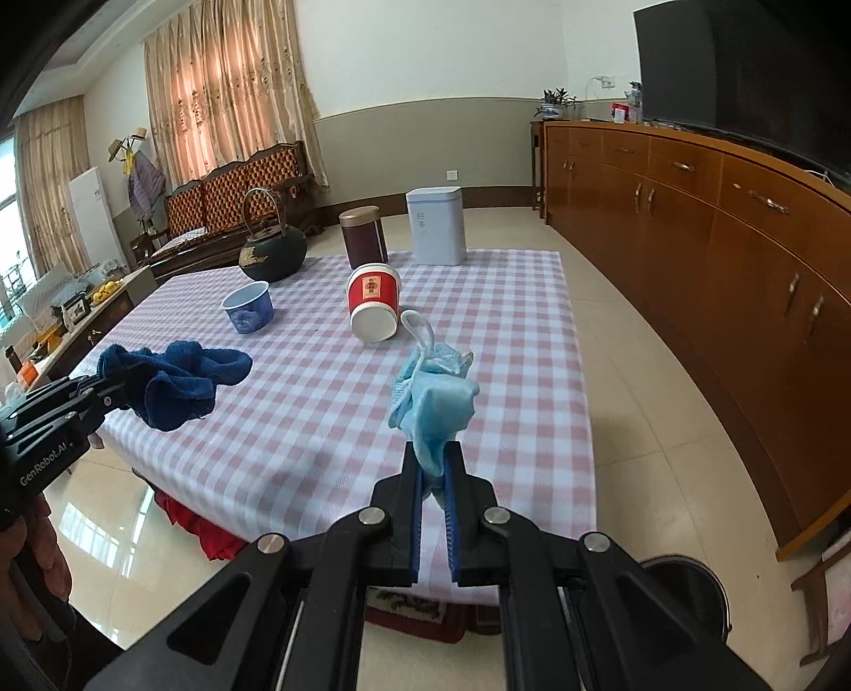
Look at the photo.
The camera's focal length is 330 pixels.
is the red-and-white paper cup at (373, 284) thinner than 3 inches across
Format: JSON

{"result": true}

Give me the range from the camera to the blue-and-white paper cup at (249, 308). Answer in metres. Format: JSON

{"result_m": 0.415}

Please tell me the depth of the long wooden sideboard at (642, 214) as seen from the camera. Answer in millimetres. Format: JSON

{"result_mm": 962}

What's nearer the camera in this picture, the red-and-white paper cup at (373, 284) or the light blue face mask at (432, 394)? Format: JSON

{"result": "light blue face mask"}

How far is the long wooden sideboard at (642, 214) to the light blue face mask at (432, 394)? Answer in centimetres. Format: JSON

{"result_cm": 132.8}

